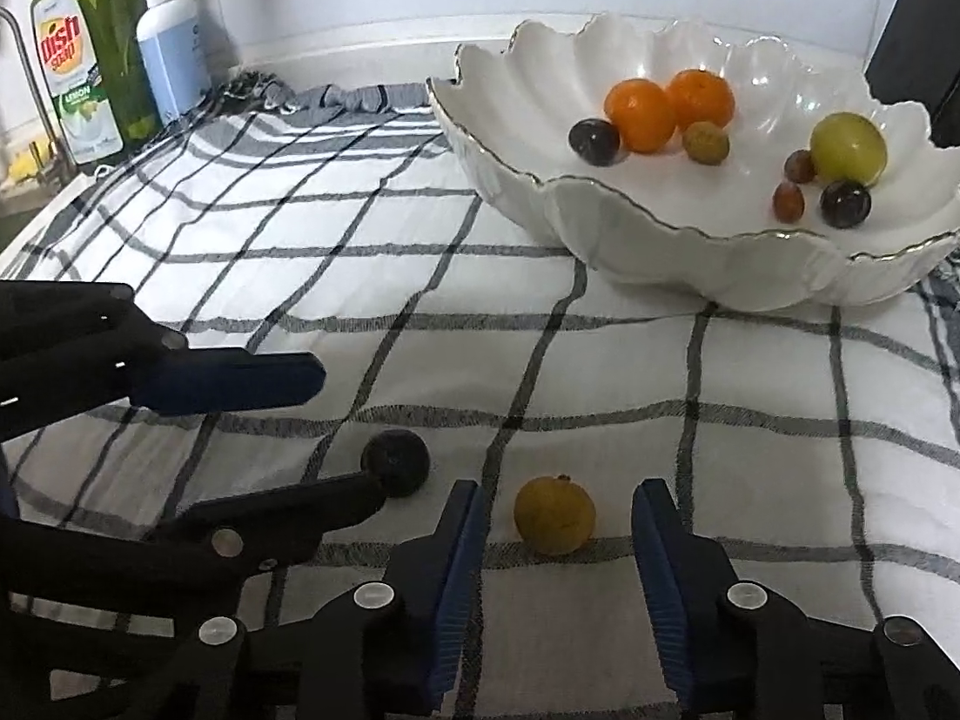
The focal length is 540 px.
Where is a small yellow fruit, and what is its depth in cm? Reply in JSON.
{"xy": [553, 514], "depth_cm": 14.1}
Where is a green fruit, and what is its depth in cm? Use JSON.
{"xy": [848, 147], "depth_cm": 25.1}
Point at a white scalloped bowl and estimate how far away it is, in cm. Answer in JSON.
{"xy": [726, 256], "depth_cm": 15.9}
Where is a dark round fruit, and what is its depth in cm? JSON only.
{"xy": [397, 462], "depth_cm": 15.8}
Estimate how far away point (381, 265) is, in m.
0.240
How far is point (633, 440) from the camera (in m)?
0.176
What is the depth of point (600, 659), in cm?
12.6
